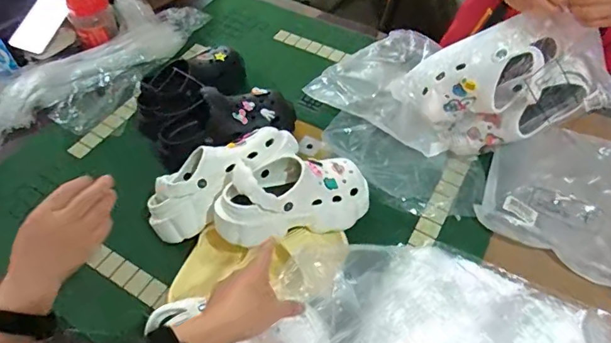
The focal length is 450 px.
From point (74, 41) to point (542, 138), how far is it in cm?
96.0

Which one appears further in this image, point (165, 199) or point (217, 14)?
point (217, 14)

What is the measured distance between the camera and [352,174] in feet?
2.446

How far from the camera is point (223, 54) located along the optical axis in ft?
3.014

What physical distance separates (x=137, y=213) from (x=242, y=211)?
0.372 meters

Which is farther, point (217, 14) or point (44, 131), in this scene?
point (217, 14)

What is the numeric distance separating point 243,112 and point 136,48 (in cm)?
35.0

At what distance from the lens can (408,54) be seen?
96.3 centimetres

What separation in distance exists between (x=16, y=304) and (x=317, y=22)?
83.5cm

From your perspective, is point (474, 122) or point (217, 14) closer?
point (474, 122)

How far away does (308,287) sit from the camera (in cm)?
52.4

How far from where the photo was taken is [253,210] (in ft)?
2.073

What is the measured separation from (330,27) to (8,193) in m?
0.749

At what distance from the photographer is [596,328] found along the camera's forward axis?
0.616m

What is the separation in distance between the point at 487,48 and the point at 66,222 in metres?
0.623

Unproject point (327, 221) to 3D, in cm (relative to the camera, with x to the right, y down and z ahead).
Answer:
(3.5, 7.9, 71.1)

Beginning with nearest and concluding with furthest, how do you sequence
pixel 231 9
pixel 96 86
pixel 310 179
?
pixel 310 179 → pixel 96 86 → pixel 231 9

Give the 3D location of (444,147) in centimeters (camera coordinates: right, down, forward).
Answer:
(25.8, -4.5, 83.3)

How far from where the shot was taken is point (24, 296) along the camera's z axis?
1.639ft

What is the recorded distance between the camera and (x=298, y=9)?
109.6 cm

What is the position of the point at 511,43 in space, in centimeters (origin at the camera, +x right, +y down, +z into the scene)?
(30.3, -18.9, 66.1)

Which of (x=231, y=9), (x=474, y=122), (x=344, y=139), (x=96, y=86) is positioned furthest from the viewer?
(x=231, y=9)

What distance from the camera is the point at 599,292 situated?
67.0cm
